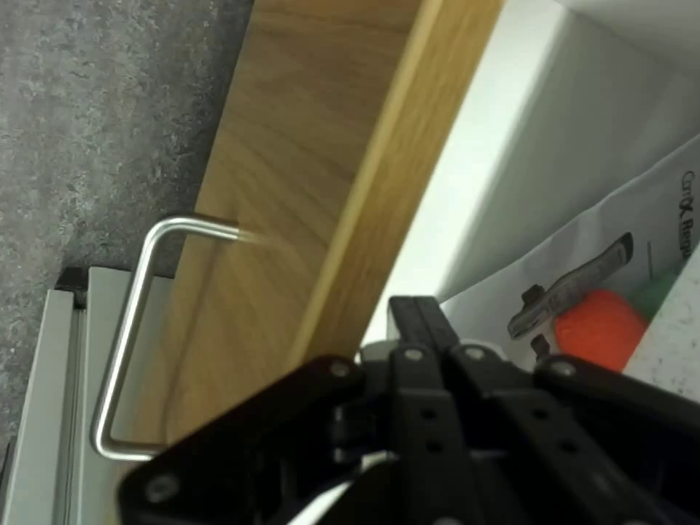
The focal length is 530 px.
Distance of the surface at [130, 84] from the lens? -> Maybe 80.5 centimeters.
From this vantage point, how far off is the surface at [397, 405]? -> About 10.2 centimeters from the camera.
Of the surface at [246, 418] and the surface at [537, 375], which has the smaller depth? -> The surface at [246, 418].
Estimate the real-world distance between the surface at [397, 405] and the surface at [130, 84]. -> The distance is about 84.0 centimeters.
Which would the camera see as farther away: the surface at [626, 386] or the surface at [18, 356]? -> The surface at [18, 356].
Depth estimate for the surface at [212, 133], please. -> The camera is 87.5 centimeters from the surface at [212, 133].
